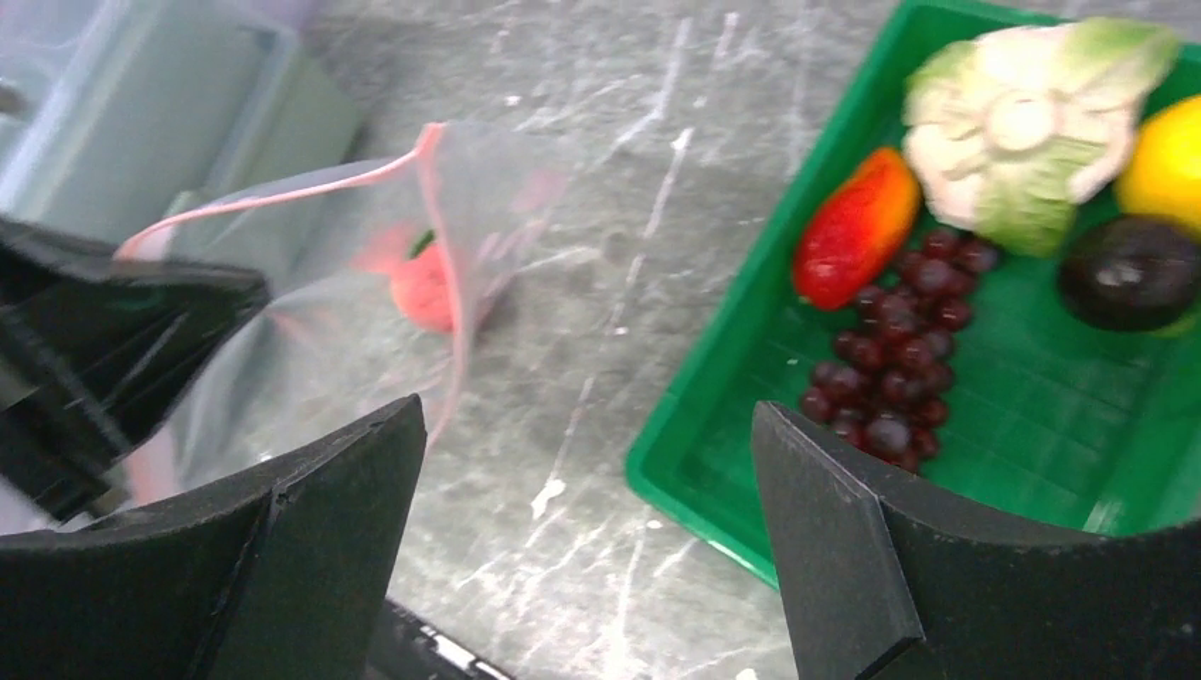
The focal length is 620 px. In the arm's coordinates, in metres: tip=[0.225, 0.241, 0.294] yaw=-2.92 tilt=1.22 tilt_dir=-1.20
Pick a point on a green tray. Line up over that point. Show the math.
Green tray: pixel (1069, 432)
Spot straight below the gripper: (765, 497)
Gap right in the image ~ 0.175 m
Gap up in the image ~ 0.032 m
Image right, in the arm's axes = (cos(yaw), sin(yaw)) = (cos(-2.92), sin(-2.92)) = (-0.976, -0.220)
Image up, in the arm's axes = (-sin(yaw), cos(yaw)) = (0.220, -0.976)
Move = gap right * image right + gap up * image up = 0.175 * (-0.976, -0.220) + 0.032 * (0.220, -0.976) = (-0.164, -0.070) m
New position = tip + move = (0.225, 0.241) + (-0.164, -0.070) = (0.061, 0.171) m
Distance to move = sqrt((-0.164)**2 + (-0.070)**2) = 0.178 m
Lined up already (within 0.02 m)? 0.178 >= 0.02, so no
